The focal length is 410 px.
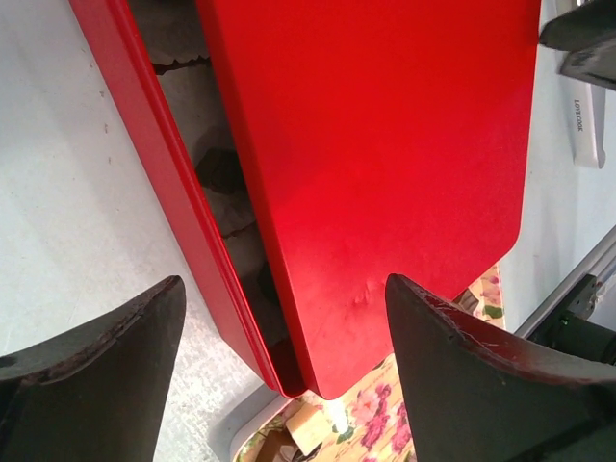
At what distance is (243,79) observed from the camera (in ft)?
0.488

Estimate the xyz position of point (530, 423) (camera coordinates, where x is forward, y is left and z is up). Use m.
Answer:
(0.062, -0.033, -0.028)

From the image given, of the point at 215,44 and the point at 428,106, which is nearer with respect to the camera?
the point at 215,44

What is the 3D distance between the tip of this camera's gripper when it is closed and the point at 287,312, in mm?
47

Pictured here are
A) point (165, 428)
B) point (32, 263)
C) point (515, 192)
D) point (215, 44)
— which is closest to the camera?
point (215, 44)

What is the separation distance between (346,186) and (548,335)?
1.527ft

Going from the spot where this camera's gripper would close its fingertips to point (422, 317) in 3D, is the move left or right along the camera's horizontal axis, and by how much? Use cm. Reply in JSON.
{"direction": "right", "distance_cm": 3.9}

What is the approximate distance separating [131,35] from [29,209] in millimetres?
98

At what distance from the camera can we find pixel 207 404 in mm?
260

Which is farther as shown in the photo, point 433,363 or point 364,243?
point 364,243

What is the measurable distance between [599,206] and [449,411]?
1.914 feet

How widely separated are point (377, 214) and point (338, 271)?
0.115 ft

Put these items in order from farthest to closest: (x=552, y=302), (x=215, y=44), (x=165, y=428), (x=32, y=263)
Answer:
(x=552, y=302) → (x=165, y=428) → (x=32, y=263) → (x=215, y=44)

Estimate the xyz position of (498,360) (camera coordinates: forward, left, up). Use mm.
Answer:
(74, -33, -23)

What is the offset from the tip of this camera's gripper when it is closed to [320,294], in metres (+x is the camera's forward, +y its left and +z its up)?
(0.043, -0.015, -0.011)

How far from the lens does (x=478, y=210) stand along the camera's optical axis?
0.262 metres

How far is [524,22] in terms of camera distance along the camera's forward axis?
0.774 feet

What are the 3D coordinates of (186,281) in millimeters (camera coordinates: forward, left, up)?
(229, 69, -28)

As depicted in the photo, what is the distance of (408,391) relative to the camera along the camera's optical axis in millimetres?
123

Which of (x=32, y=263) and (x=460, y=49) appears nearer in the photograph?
(x=32, y=263)

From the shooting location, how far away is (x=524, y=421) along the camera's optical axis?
0.064m

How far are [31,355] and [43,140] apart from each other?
0.433 ft

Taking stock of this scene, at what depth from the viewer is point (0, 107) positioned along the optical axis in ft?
0.531

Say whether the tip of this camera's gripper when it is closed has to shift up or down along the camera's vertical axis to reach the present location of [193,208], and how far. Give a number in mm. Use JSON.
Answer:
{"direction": "up", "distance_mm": 27}

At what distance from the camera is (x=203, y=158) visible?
20.8cm

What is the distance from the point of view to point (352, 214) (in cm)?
19.5

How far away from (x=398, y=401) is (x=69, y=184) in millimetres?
326
